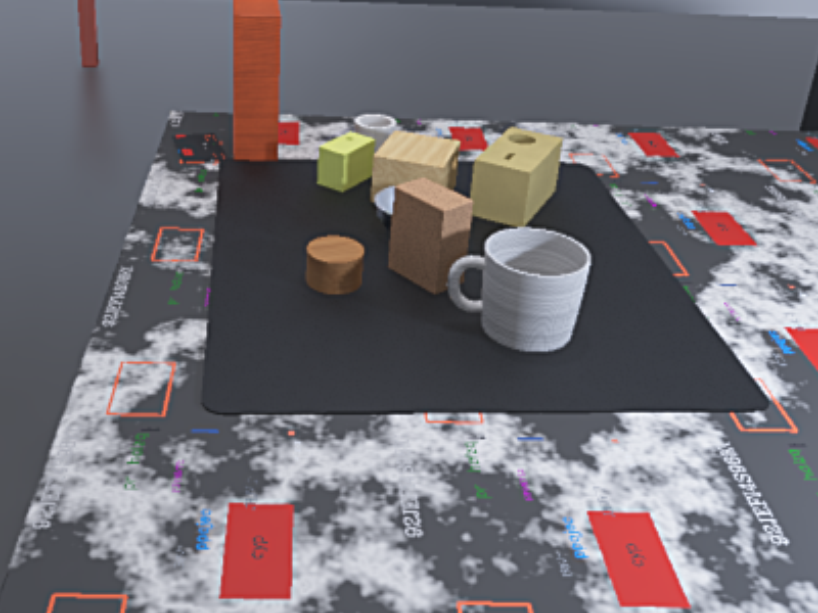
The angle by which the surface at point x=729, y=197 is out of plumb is 90 deg.
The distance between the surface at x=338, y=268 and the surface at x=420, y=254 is 78 mm.
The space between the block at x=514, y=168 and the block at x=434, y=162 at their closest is 29 mm.
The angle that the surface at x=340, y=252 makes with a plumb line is 89 deg.
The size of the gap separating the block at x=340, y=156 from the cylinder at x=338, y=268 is 170 mm.
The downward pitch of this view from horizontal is 31 deg.
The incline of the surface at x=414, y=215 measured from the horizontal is 90 deg.
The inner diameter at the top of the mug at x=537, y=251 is 82 mm.
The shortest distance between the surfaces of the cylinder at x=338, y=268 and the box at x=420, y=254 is 32 mm.
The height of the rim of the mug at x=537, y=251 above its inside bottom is 69 mm.
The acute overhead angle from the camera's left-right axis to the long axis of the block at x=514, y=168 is 65 deg.
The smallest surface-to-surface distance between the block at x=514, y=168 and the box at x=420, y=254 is 119 mm.
